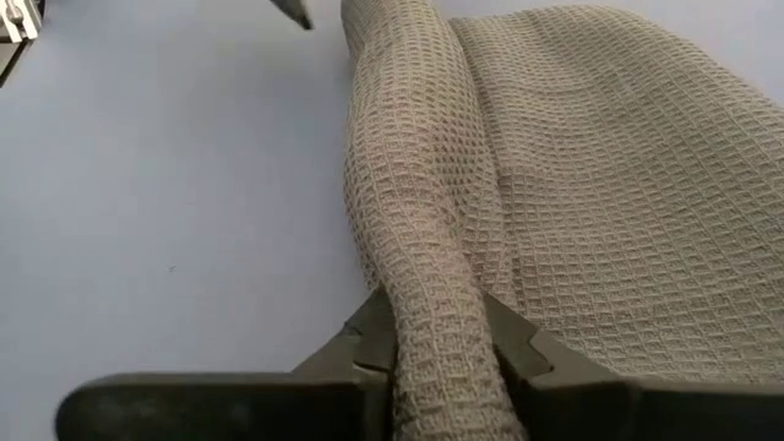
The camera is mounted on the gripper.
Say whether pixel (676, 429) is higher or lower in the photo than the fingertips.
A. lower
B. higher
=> A
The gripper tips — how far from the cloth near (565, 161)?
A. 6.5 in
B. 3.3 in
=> B
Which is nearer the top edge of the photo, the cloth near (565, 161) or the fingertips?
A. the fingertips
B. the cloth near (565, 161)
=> B
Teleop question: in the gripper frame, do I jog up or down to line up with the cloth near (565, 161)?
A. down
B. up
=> B
